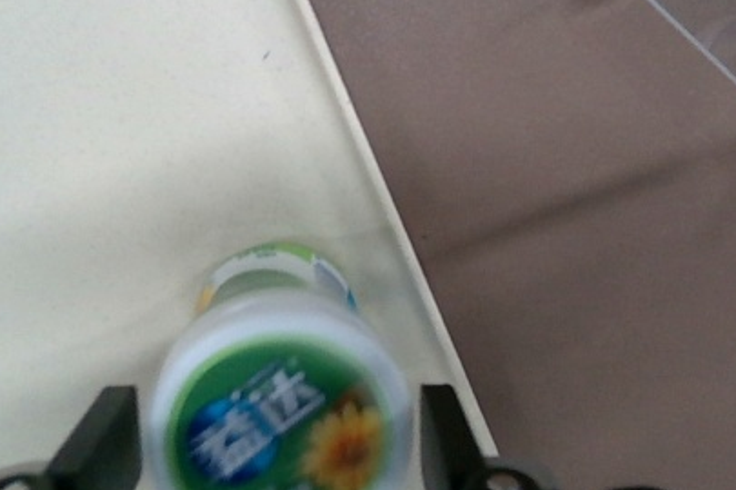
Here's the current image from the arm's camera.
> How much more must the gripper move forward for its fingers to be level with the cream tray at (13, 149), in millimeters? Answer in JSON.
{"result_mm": 69}
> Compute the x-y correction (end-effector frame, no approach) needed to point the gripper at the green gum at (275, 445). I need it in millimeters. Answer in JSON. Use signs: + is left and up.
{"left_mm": 2, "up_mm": -6}
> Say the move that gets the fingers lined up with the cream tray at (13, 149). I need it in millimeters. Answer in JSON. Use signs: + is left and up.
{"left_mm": 89, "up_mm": 51}
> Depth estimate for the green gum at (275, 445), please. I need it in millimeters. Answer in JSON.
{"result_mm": 150}
